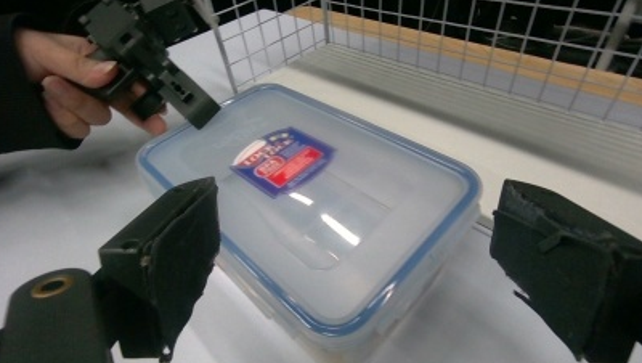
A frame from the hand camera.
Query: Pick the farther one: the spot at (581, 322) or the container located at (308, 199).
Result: The container located at (308, 199).
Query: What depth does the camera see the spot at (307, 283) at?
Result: 14.9 centimetres.
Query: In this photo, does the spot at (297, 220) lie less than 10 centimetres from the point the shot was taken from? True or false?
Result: False.
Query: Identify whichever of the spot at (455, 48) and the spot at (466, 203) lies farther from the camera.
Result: The spot at (455, 48).
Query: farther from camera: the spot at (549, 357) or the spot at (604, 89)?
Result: The spot at (604, 89).
